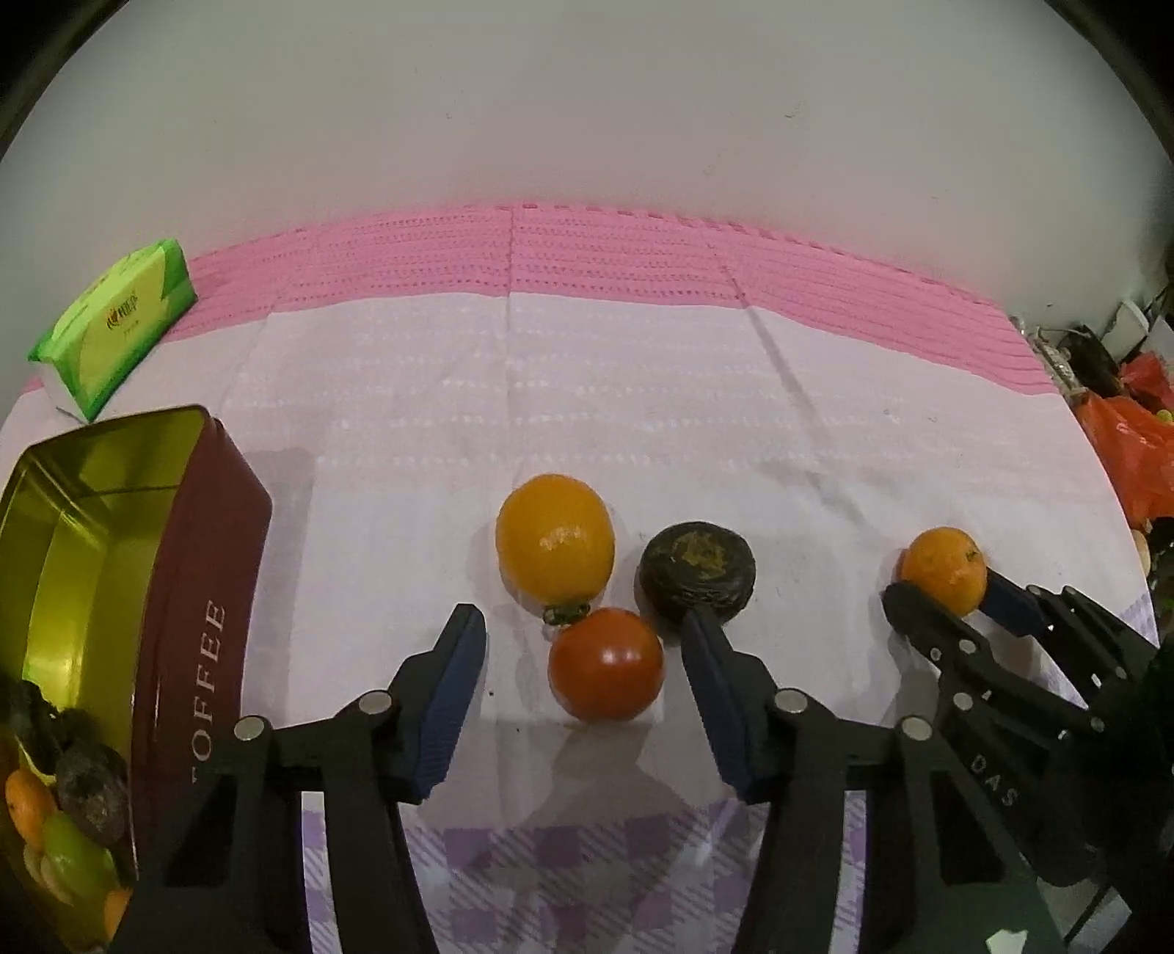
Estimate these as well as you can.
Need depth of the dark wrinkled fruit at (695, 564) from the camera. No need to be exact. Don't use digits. Thirteen centimetres
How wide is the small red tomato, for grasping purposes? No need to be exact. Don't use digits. Three centimetres
